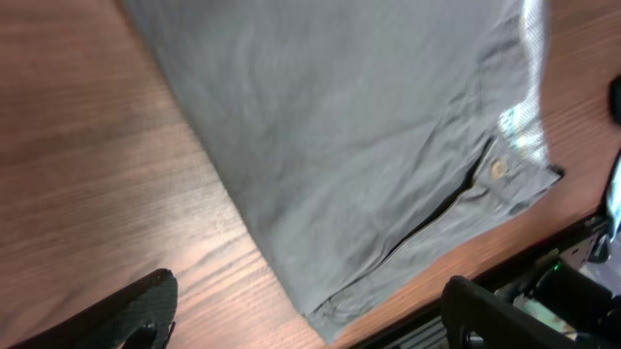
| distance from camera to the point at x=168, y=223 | 7.7 in |
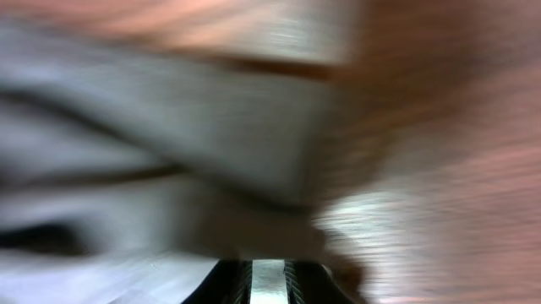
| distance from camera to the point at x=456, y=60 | 2.7 in |
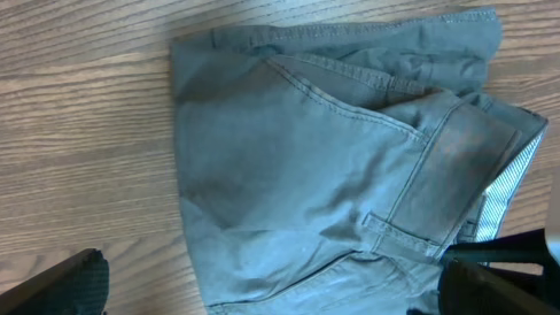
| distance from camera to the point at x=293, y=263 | 13.6 in |
